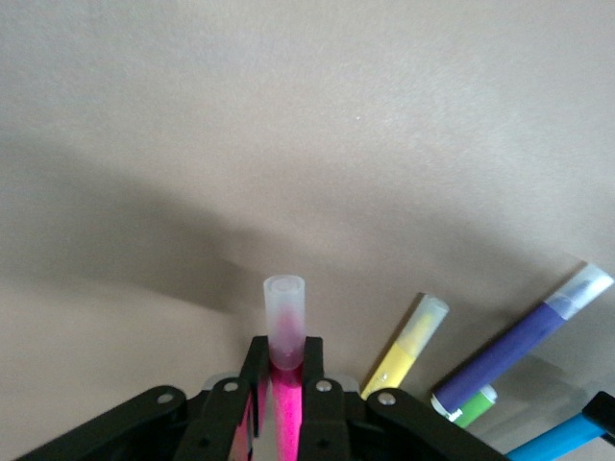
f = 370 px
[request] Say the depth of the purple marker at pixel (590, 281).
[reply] About 218 millimeters.
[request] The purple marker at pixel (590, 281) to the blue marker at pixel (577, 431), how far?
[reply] About 105 millimeters.
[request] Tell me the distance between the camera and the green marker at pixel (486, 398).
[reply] About 238 millimeters.
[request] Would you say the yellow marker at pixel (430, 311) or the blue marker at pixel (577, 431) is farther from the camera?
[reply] The blue marker.
